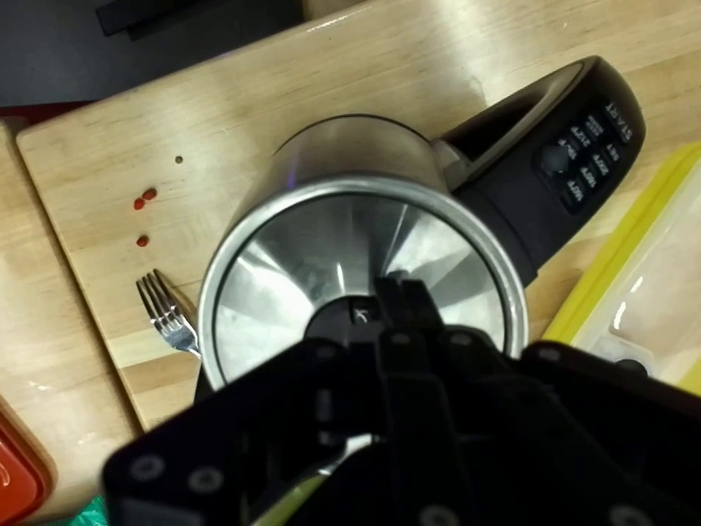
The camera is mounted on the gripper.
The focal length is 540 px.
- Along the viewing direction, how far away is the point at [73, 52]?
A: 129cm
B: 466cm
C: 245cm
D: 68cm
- A
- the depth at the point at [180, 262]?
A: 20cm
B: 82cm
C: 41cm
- C
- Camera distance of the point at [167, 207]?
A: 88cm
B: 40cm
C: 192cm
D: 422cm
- B
